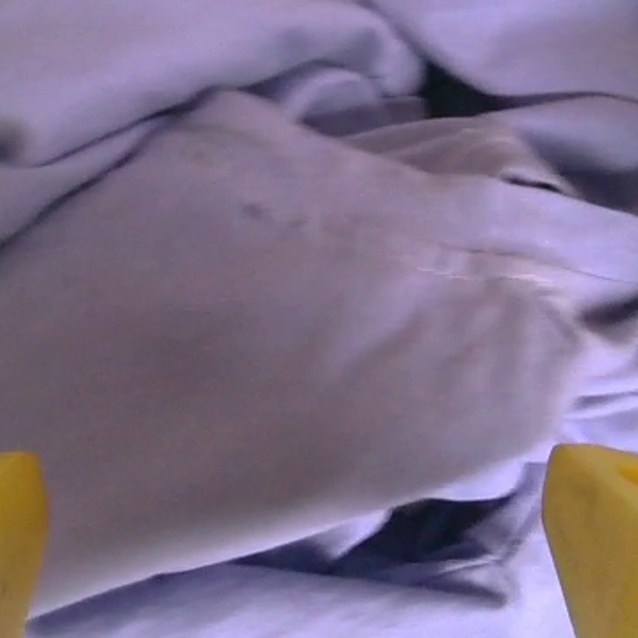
**Question:** How close are the fingertips to the fabric near (300, 205), distance-wise, in millimeters? Return JSON.
**Answer:** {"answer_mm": 61}

